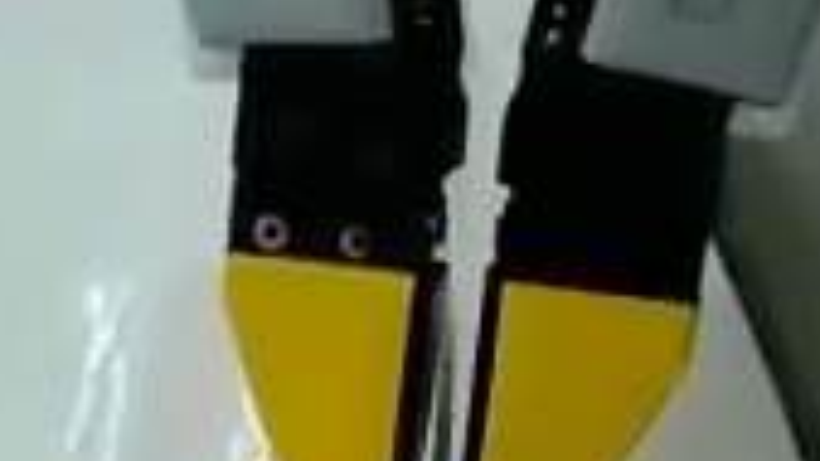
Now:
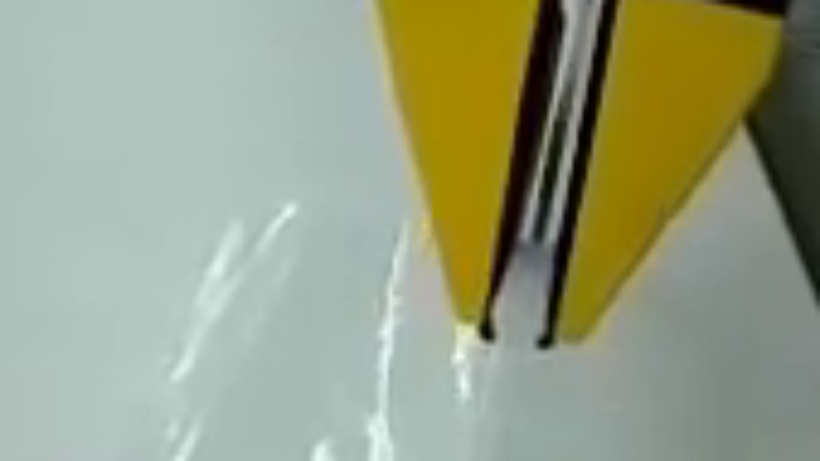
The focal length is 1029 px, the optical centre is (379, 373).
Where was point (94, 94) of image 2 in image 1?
[29, 146]
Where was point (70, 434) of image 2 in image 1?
out of view
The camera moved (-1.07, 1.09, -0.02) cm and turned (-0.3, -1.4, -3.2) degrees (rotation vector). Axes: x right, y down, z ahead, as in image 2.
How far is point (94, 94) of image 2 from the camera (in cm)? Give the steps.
Same point in image 1: (29, 146)
Lens distortion: too large to triangulate
Depth by eye ~ 37.5 cm
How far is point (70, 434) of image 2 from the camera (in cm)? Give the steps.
Same point in image 1: out of view, so can't triangulate
Depth by eye ~ 30.3 cm
